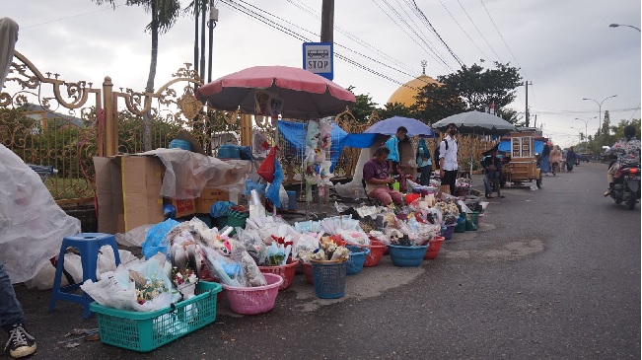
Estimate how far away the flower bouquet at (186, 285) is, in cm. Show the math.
Edge pixels: (185, 268), (185, 299)
Actual span ~ 23.7 cm
Span in pixels = 299 - 268 = 31 px
Focal length ~ 480 px
Distance from the camera = focal length * actual span / span in pixels = 480 * 23.7 / 31 = 367.0 cm
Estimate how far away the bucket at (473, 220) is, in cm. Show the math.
Edge pixels: (472, 211), (472, 230)
Actual span ~ 32.8 cm
Span in pixels = 230 - 211 = 19 px
Distance from the camera = focal length * actual span / span in pixels = 480 * 32.8 / 19 = 828.6 cm
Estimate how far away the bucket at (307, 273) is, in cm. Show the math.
Edge pixels: (305, 262), (309, 284)
Actual span ~ 22.6 cm
Span in pixels = sqrt((309 - 305)**2 + (284 - 262)**2) = 22 px
Distance from the camera = focal length * actual span / span in pixels = 480 * 22.6 / 22 = 493.1 cm
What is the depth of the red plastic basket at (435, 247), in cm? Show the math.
Edge pixels: (438, 235), (430, 259)
Actual span ~ 32.0 cm
Span in pixels = sqrt((438 - 430)**2 + (259 - 235)**2) = 25 px
Distance from the camera = focal length * actual span / span in pixels = 480 * 32.0 / 25 = 614.4 cm
